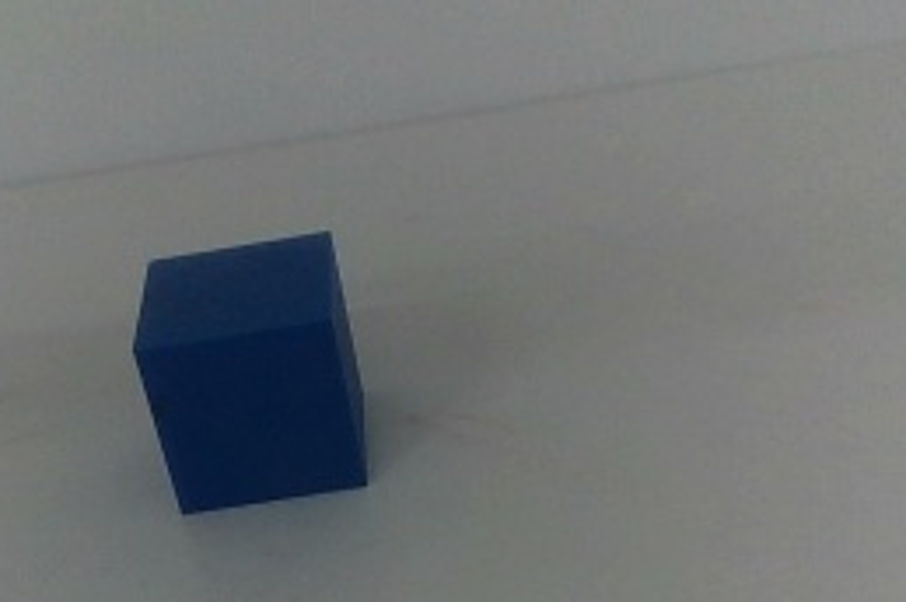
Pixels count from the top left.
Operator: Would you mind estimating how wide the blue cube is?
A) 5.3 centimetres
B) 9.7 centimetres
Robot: A
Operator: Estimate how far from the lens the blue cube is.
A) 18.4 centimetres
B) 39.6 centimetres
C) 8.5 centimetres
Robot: B
